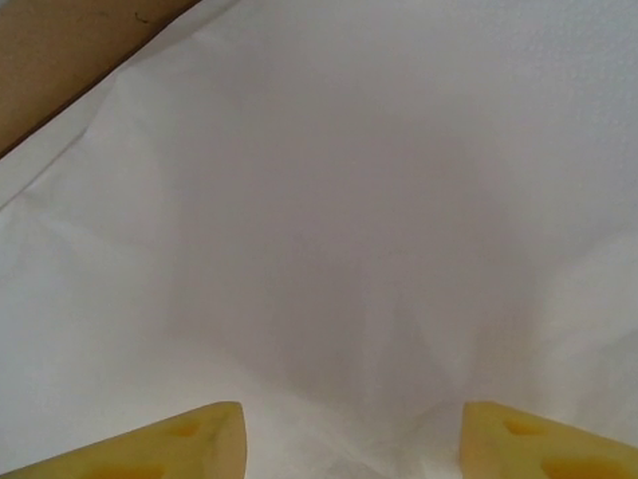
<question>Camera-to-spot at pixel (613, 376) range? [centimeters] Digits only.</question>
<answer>9.2</answer>
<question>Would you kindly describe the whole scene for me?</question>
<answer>A pale, slightly wrinkled sheet fills most of the view, with a soft shadow across its middle. Two yellow gripper fingers reach in from the bottom corners, and a brown edge crosses the top left corner. Nothing is being held between the fingers.</answer>
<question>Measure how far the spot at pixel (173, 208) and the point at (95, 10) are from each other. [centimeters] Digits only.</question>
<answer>4.3</answer>
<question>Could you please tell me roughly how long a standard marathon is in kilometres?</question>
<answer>About 42.2 kilometres</answer>
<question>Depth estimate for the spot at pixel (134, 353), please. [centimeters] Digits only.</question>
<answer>10.9</answer>
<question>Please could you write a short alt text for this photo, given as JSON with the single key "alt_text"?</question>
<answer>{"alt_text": "Two yellow gripper fingers above a wrinkled white sheet, with a brown edge at the top left."}</answer>
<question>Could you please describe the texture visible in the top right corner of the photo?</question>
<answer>The white material there has a fine, dimpled texture of small raised dots.</answer>
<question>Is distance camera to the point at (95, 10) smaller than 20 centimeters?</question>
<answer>yes</answer>
